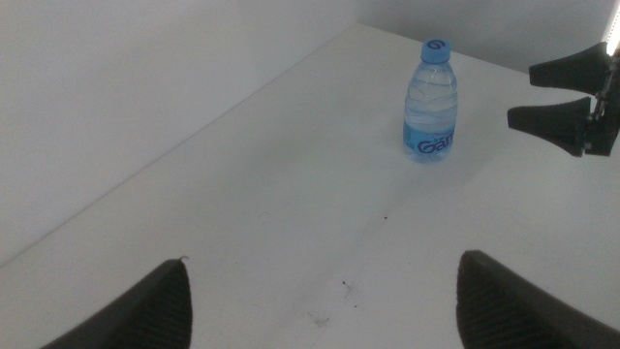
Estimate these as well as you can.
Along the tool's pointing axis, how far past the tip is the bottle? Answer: Roughly 403 millimetres.
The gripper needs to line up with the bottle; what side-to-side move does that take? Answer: 136 millimetres right, roughly.
